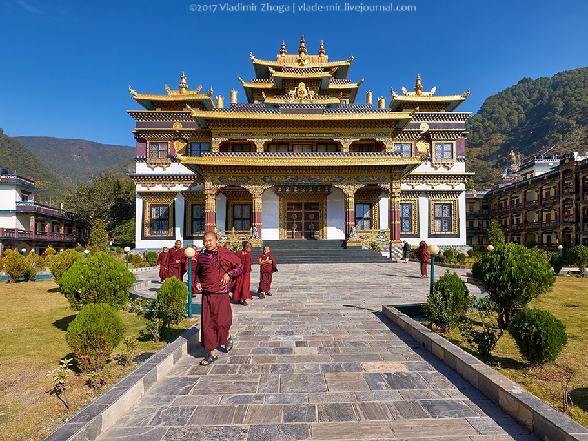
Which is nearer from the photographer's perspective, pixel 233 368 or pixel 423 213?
pixel 233 368

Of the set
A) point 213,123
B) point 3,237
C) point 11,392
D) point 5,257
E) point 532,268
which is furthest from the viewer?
point 3,237

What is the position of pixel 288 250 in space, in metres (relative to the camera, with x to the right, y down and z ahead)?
(-0.34, 1.83, 19.11)

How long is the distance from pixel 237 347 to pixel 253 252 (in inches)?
546

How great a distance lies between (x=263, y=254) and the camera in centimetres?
908

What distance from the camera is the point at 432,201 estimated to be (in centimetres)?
2436

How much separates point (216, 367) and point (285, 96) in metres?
22.5

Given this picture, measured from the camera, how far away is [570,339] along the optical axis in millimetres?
5450

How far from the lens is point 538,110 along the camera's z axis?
76.0 m

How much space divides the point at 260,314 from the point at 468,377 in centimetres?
447

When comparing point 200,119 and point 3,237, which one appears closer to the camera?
point 200,119

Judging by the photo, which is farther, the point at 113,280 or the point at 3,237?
the point at 3,237

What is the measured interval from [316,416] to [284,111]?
2137 centimetres

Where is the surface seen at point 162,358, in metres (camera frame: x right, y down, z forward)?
(-1.73, 1.82, 4.21)

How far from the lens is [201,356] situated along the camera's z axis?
15.9ft

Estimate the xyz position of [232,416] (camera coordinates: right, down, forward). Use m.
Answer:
(-0.60, 1.93, 3.12)

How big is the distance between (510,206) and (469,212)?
15.1 feet

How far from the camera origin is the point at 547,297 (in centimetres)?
927

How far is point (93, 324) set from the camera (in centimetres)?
421

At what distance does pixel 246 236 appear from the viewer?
2061cm

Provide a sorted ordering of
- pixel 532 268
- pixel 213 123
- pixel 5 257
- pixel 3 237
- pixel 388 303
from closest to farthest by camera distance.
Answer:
pixel 532 268
pixel 388 303
pixel 5 257
pixel 213 123
pixel 3 237

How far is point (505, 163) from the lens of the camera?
6881 cm

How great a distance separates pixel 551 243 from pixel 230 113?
110ft
